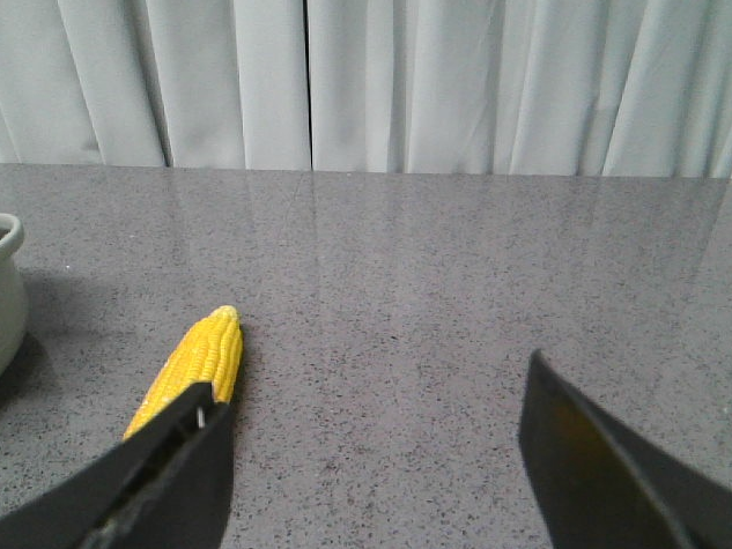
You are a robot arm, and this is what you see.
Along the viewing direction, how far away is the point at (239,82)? around 28.4 inches
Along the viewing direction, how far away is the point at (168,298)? around 20.0 inches
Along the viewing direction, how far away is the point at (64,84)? around 28.3 inches
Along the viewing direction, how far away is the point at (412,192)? around 28.1 inches
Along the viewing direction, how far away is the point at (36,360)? around 17.2 inches
